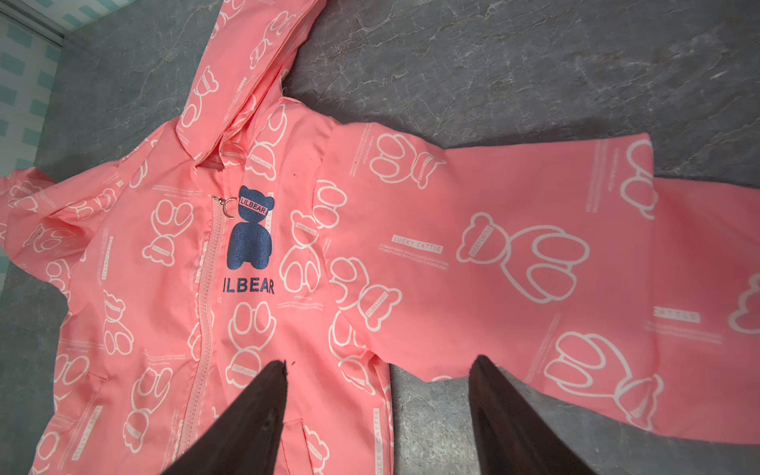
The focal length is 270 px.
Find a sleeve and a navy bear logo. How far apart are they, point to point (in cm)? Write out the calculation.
Sleeve: at (563, 264), depth ≈ 15.4 cm
Navy bear logo: at (249, 248), depth ≈ 24.7 cm
Offset across the image ≈ 22.5 cm
Depth offset = 24.7 - 15.4 = 9.3 cm
Total distance = √(offset across the image² + depth offset²) = √(22.5² + 9.3²) = 24.3 cm
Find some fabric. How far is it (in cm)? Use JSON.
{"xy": [405, 253], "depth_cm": 20.6}
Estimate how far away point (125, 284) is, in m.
0.286
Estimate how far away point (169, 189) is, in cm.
30.2
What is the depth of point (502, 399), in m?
0.074
